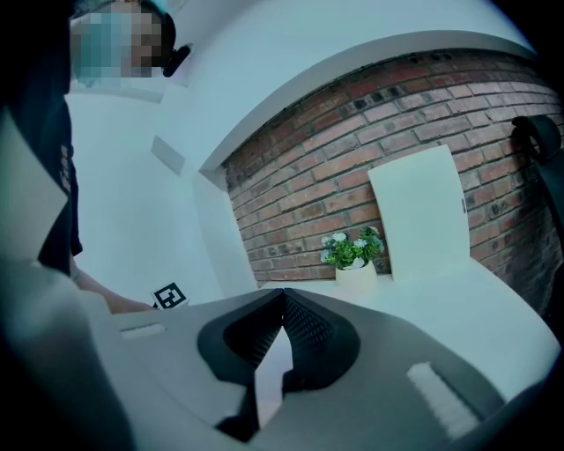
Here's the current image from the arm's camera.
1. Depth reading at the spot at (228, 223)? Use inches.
26.7 inches.
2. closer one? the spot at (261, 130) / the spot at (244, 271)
The spot at (261, 130).
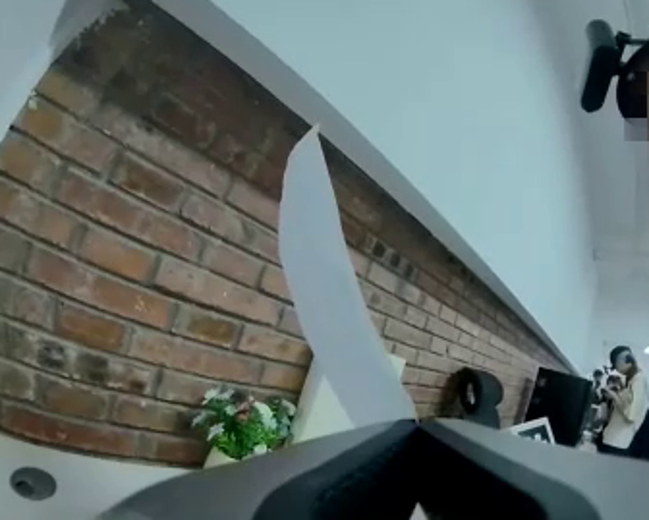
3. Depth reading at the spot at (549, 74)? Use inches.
39.6 inches.
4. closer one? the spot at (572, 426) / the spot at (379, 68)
The spot at (379, 68).
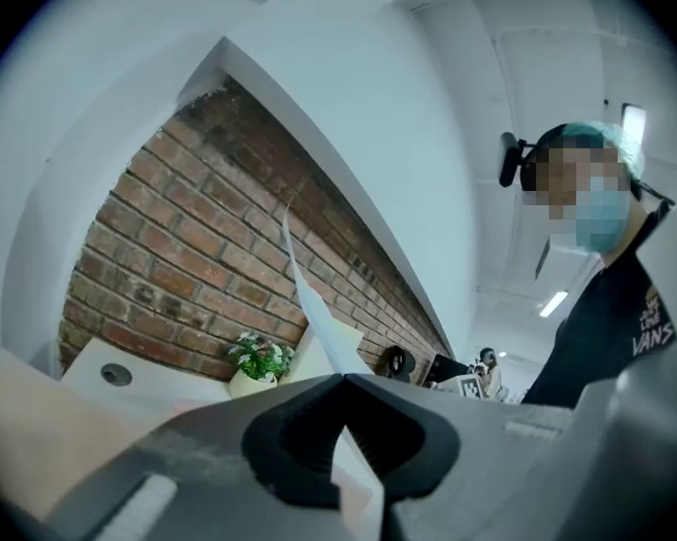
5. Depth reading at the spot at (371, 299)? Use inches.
32.1 inches.
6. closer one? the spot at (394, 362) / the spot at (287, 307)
The spot at (287, 307).
